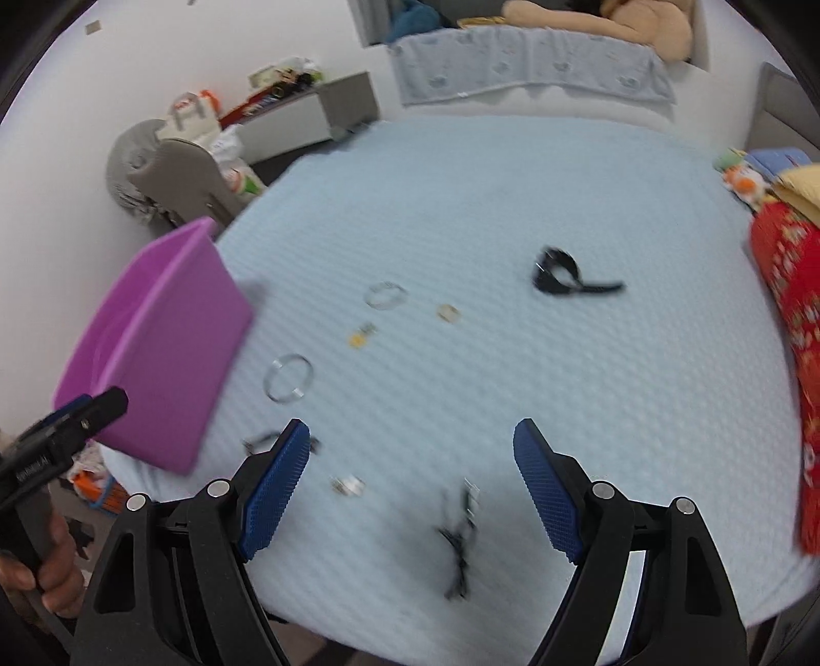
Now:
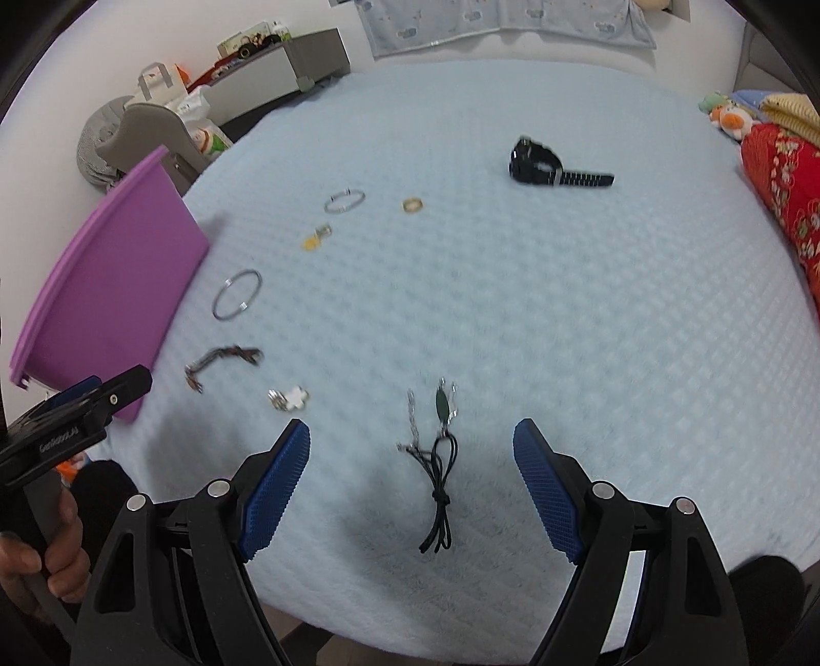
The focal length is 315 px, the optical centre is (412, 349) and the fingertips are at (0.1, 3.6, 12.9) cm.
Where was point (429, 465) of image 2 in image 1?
[453, 541]
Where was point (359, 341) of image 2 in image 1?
[403, 445]
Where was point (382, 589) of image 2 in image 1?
[416, 623]
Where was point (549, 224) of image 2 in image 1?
[562, 341]
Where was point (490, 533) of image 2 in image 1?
[495, 589]
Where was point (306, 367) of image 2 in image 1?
[360, 461]
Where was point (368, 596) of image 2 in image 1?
[405, 627]
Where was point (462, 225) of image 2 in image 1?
[490, 340]
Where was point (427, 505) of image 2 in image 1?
[451, 568]
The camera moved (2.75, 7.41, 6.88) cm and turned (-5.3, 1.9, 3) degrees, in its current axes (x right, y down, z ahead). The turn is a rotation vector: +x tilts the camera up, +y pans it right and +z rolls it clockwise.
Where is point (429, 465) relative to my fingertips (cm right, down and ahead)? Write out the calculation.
In image 1: (453, 541)
Lens distortion: too large to triangulate
Depth ≈ 19.1 cm
Right of the camera ≈ 1.1 cm
Down from the camera ≈ 7.4 cm
Offset = (right, down, depth) − fingertips = (1.1, 7.4, 19.1) − (0.1, 3.6, 12.9) = (1.0, 3.8, 6.2) cm
Is that point where the fingertips would close? no
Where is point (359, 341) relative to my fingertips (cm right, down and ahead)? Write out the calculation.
In image 1: (403, 445)
Lens distortion: small
With the camera's turn undone = (403, 445) rotated by (5.3, -1.9, -3) degrees = (397, 415)
Parallax in y = 415 − 341 = 74 px
Pixels from centre = 415 − 349 = 66 px
Depth = (focal length × move down − pixels from centre × move ahead) / parallax = (315 × 7.41 − 66 × 6.88) / 74 = (2334.15 − 454.08) / 74 = 1880.07 / 74 = 25.4 cm
Right of the camera = (x − centre x) × depth / focal length = (359 − 412) × 25.4 / 315 = -4.3 cm
Down from the camera = (y − centre y) × depth / focal length = (341 − 349) × 25.4 / 315 = -0.6 cm
Offset = (right, down, depth) − fingertips = (-4.3, -0.6, 25.4) − (0.1, 3.6, 12.9) = (-4.4, -4.2, 12.5) cm
Is that point where the fingertips would close? no
